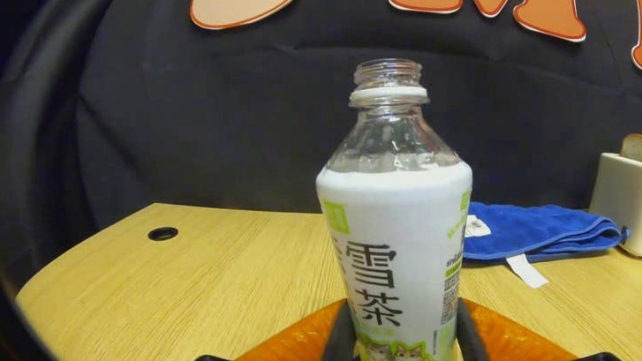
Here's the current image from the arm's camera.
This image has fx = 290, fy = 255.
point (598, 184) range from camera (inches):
12.5
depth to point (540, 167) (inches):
14.2
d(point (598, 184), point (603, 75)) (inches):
9.2
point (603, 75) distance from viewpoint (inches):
10.7
